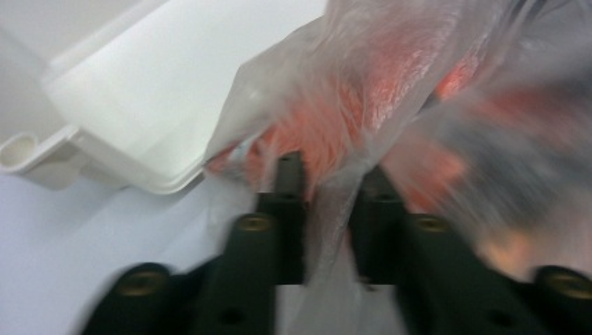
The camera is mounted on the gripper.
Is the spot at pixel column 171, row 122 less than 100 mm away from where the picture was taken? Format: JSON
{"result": false}
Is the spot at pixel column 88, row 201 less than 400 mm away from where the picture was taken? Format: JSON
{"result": true}
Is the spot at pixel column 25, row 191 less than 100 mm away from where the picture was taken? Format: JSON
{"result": false}
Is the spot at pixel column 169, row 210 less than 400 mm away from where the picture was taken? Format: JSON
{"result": true}
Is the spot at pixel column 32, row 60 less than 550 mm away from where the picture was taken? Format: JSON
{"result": true}
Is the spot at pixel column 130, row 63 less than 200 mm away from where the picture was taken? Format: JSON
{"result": false}
